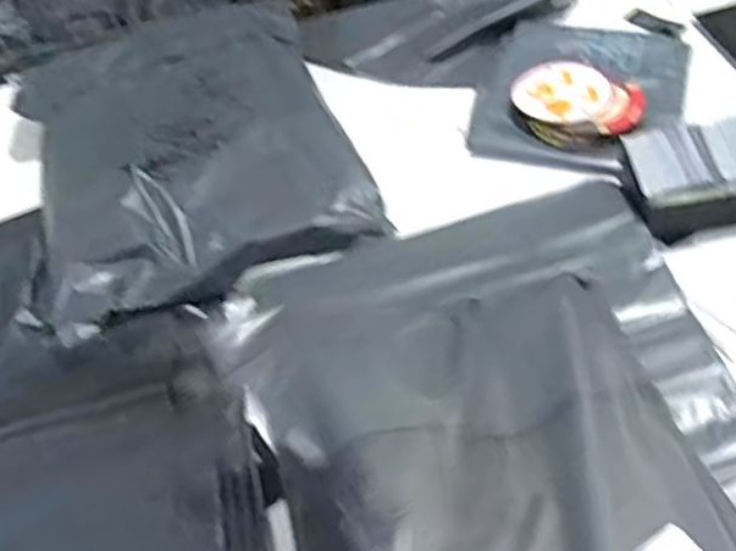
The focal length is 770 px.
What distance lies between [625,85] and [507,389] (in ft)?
1.753

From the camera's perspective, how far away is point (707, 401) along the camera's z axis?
26.66 inches

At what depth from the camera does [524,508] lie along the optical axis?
533mm

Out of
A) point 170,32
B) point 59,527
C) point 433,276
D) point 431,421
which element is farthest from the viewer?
point 170,32

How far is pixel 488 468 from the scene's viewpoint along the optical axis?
552 mm

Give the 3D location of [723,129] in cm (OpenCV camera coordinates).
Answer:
(39.7, -16.3, 80.2)

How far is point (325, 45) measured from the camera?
1096mm

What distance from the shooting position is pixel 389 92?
1057 millimetres

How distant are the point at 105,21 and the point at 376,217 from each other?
1169 millimetres

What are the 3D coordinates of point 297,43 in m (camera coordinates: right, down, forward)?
(-0.091, -0.319, 1.069)

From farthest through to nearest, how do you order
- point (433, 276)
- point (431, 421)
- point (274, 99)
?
point (274, 99)
point (433, 276)
point (431, 421)

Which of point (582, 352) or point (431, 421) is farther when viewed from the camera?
point (582, 352)

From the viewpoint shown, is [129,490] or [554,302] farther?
[129,490]

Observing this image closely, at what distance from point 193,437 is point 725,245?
0.582 metres

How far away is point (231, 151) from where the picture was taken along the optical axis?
0.902 metres

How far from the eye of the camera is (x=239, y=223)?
2.867 feet

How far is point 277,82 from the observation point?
0.984 meters

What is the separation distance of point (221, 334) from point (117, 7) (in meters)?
1.361

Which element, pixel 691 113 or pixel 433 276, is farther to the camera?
pixel 691 113

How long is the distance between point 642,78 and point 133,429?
2.431 ft

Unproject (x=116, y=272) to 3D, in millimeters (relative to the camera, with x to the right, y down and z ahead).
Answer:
(-252, -6, 865)

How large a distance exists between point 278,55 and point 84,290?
38.2cm

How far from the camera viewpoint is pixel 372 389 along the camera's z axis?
58.9 centimetres
